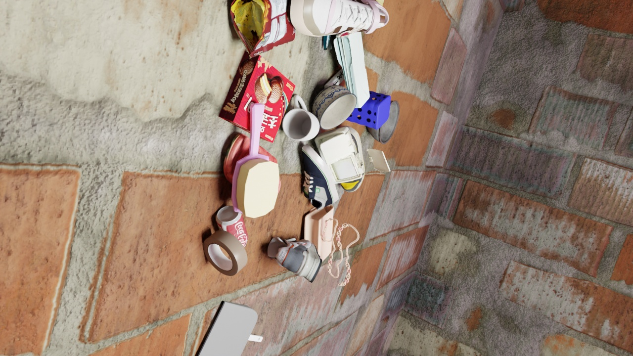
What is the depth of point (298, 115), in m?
1.024
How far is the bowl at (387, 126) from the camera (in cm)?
147.8
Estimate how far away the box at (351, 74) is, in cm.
113.4
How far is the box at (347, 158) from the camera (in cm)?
116.3
